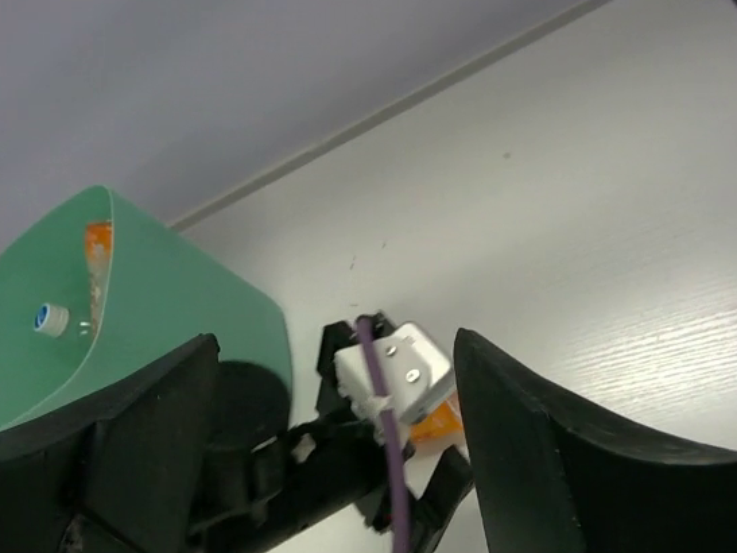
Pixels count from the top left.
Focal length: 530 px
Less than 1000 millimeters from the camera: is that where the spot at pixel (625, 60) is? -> Yes
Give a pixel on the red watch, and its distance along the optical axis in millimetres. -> This photo doesn't show any red watch.
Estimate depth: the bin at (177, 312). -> Its depth is about 457 millimeters.
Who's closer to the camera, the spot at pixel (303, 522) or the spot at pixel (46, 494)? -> The spot at pixel (46, 494).
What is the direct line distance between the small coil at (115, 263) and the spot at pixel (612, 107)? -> I can't find the small coil in this picture.
